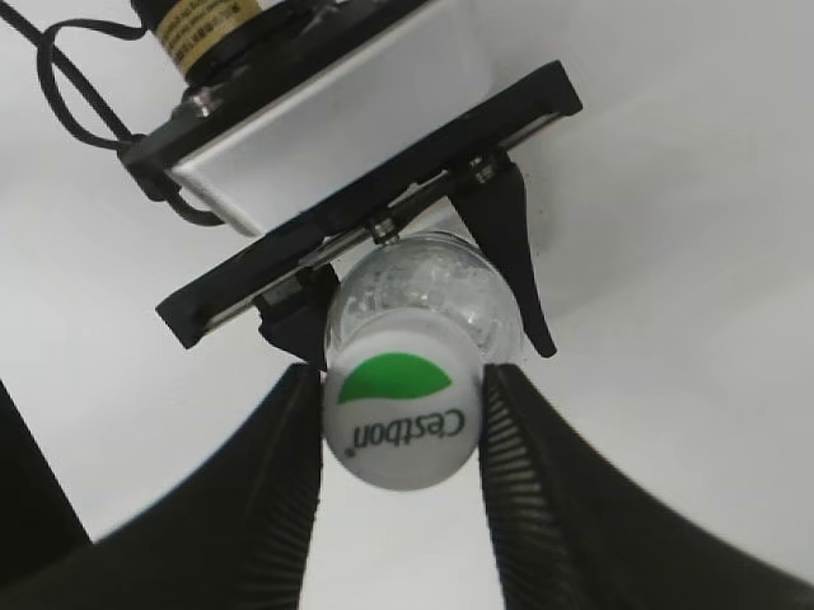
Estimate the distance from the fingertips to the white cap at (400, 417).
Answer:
Roughly 1.3cm
